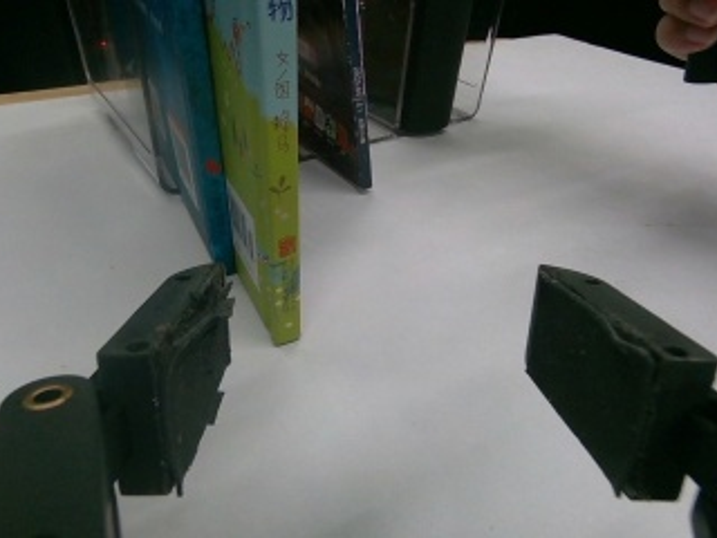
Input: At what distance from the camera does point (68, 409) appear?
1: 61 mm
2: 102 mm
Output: 1
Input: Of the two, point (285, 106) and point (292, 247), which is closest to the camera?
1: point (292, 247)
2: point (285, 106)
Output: 2
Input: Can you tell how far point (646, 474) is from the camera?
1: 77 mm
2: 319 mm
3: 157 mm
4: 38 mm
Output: 1
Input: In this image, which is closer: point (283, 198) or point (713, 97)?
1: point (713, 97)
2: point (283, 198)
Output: 2
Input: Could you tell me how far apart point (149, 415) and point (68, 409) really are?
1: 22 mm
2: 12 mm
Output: 2
